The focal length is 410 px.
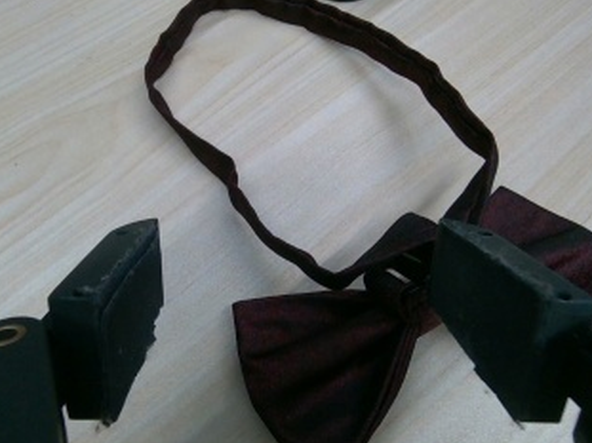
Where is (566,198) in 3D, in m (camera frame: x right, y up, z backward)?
(0.102, 0.009, -0.166)

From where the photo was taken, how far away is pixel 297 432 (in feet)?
0.403

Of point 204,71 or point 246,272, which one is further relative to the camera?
point 204,71

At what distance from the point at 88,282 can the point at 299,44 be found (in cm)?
16.2

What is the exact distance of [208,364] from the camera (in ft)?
0.440

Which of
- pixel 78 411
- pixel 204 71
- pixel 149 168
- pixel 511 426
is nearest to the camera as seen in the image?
pixel 78 411

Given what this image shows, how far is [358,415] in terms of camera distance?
12.5 centimetres

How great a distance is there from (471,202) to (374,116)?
6.9 centimetres

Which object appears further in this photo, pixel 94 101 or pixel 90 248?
pixel 94 101

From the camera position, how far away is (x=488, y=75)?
19.1 cm

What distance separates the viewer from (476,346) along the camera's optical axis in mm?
86

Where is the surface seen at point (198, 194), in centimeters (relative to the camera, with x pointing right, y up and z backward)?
(-3.8, 1.0, -16.0)

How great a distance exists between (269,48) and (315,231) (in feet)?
0.313

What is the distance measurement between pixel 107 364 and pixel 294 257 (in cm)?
8.3

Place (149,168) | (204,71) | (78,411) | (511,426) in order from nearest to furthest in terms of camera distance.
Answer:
(78,411)
(511,426)
(149,168)
(204,71)

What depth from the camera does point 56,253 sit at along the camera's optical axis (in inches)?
5.81

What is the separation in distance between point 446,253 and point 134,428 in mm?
106

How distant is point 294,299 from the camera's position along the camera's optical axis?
13.8 cm

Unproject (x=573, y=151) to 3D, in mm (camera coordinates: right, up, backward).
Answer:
(111, 28, -175)

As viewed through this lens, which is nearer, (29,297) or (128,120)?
(29,297)

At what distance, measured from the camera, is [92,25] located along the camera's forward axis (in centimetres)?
19.7

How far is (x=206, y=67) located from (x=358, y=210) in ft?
0.320

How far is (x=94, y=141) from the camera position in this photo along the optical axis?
0.554 ft
